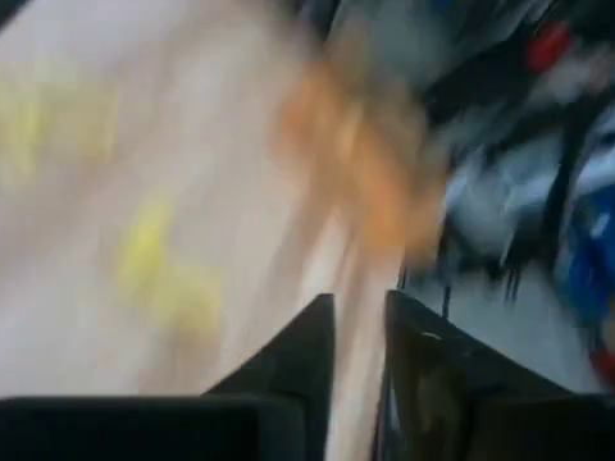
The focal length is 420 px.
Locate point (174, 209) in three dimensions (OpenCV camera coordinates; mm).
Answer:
(-106, -17, 339)

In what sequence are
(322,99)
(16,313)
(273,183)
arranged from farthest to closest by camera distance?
(322,99), (273,183), (16,313)

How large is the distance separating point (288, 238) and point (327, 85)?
26.6 centimetres

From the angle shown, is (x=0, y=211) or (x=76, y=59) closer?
(x=0, y=211)

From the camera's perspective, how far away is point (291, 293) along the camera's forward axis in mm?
404

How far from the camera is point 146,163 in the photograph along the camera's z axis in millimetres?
337

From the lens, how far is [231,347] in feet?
1.08

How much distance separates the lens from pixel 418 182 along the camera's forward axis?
0.63 m

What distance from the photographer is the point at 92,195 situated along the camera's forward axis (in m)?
0.29

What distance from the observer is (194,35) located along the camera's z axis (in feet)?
1.45

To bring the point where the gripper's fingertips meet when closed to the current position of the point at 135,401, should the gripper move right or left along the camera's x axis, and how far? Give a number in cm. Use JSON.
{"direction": "left", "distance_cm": 2.9}

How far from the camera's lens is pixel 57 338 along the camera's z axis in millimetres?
244

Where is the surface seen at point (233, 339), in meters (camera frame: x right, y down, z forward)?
(-0.059, 0.088, 0.334)

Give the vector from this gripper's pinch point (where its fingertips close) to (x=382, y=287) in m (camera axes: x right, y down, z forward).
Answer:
(0.083, 0.054, 0.428)

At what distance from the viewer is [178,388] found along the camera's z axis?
0.29 metres

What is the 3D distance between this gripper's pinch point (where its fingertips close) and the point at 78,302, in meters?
0.22

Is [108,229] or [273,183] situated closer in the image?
[108,229]

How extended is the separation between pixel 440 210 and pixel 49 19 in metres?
0.51

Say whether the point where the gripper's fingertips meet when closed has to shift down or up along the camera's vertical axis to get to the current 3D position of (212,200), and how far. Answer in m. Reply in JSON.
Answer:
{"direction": "up", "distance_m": 0.047}

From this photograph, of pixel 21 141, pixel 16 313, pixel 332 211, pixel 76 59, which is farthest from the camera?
pixel 332 211

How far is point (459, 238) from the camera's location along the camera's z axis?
78.5 centimetres

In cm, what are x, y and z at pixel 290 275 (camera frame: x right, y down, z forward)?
(-1.7, 4.5, 41.2)

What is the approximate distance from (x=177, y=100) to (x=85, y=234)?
167 millimetres

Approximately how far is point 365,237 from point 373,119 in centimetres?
19.4

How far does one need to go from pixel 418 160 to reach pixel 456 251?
238mm

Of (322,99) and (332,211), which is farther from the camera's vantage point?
(322,99)

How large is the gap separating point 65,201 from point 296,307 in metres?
0.21
